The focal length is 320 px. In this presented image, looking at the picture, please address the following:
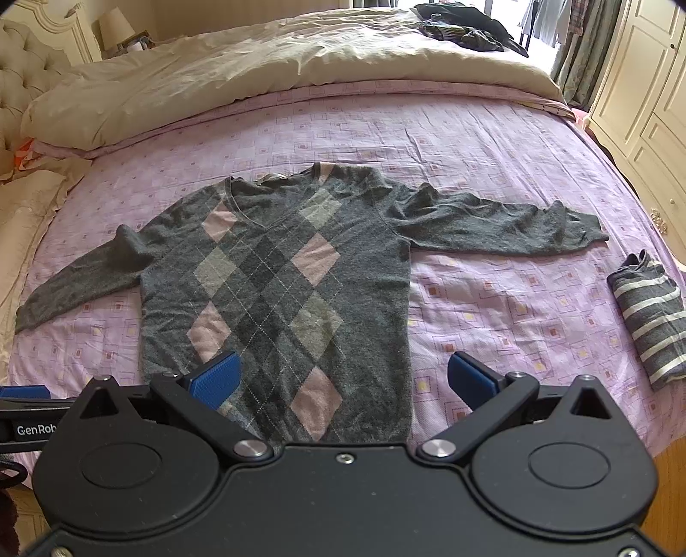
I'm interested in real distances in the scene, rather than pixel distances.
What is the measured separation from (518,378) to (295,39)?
3.621 feet

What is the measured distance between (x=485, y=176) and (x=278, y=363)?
1.636 ft

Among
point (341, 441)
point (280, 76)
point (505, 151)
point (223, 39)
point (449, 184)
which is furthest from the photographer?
point (223, 39)

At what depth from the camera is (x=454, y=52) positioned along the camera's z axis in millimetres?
705

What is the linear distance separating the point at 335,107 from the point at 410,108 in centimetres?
18.5

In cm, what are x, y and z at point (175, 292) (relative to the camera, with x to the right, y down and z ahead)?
(-26.3, 1.5, 44.1)

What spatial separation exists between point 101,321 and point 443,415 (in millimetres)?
545

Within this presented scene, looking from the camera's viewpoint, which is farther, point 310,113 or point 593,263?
point 310,113

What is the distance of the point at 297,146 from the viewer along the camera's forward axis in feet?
2.041

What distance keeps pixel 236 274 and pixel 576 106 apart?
280.0cm

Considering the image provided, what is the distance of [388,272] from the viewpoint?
1.464ft

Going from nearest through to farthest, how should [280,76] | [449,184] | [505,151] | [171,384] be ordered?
[171,384], [449,184], [505,151], [280,76]

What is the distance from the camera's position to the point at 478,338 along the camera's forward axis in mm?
394

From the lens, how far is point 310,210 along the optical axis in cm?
51.2

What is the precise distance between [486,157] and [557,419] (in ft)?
2.137

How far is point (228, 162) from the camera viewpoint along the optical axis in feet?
2.001

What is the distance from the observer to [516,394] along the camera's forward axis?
76 millimetres

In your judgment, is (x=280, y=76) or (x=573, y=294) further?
(x=280, y=76)

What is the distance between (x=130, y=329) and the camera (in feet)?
1.367

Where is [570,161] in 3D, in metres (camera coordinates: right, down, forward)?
(0.555, -0.302, 0.615)

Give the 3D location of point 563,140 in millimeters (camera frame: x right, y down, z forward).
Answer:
(587, -386, 666)

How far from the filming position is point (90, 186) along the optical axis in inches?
24.83

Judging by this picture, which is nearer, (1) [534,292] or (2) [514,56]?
(1) [534,292]
